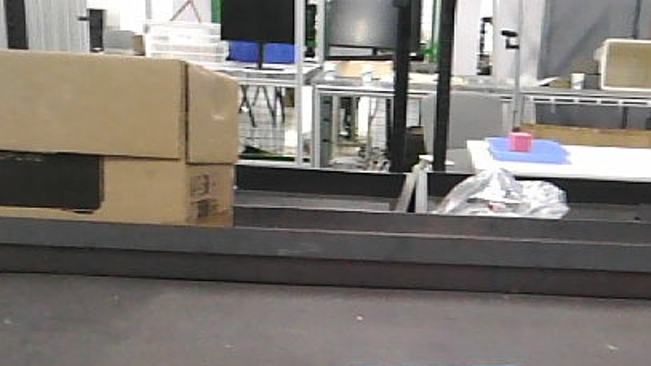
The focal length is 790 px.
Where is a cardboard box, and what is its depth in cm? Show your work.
Pixel: (88, 136)
Edge pixels: (71, 218), (80, 54)
Apparent span = √((80 - 71)² + (218 - 54)²) = 164 px
Real span ≈ 21.5 cm
Depth = focal length · real span / apparent span = 790 · 21.5 / 164 = 103.6 cm
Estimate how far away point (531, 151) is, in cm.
236.9
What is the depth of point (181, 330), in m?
0.899
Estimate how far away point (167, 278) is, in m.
1.065
